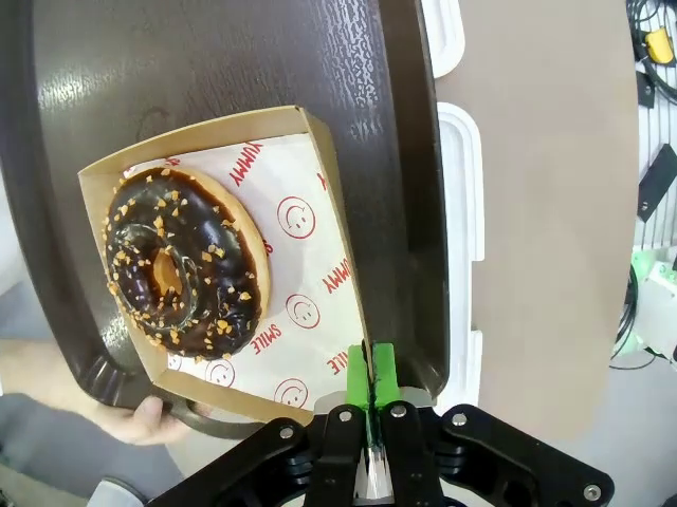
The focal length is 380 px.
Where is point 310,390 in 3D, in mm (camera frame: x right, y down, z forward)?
(-13, 64, 181)

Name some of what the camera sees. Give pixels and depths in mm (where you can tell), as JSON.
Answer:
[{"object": "tray", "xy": [212, 62]}, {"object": "box", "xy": [317, 244], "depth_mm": 152}, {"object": "chocolate donut", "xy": [186, 274], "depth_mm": 141}]

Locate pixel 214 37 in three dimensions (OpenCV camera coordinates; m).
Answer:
(-0.072, -0.130, 0.191)

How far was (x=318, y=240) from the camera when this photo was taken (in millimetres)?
151

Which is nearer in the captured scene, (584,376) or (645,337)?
(584,376)

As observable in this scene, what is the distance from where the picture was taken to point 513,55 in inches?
14.15

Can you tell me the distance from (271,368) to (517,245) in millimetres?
371

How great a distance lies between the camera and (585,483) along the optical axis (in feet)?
0.210

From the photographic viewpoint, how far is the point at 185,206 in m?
0.135

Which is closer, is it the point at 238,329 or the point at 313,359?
the point at 238,329

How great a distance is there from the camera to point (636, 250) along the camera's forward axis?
0.572 m

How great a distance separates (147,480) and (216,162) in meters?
2.740

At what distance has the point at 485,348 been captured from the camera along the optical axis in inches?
19.56

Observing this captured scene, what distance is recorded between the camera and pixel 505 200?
422 mm

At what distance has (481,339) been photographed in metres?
0.492

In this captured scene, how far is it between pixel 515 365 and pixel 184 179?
523 mm

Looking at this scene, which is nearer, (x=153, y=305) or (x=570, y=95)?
(x=153, y=305)

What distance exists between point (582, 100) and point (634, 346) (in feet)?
1.873
